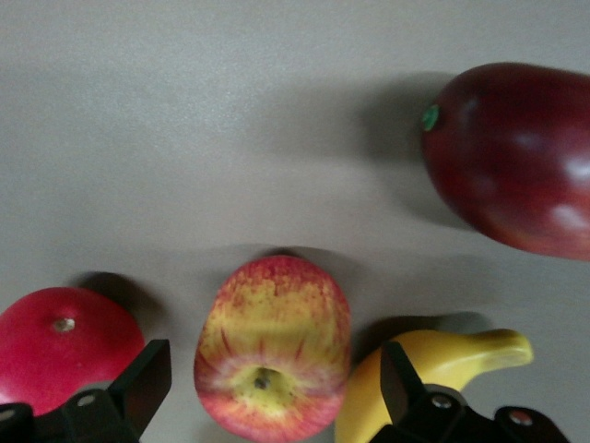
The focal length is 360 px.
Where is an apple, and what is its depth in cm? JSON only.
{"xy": [273, 354], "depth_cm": 13.1}
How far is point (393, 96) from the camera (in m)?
0.159
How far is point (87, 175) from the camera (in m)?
0.184
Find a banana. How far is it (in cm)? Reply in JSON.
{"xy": [447, 359], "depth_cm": 16.7}
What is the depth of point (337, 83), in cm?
15.9
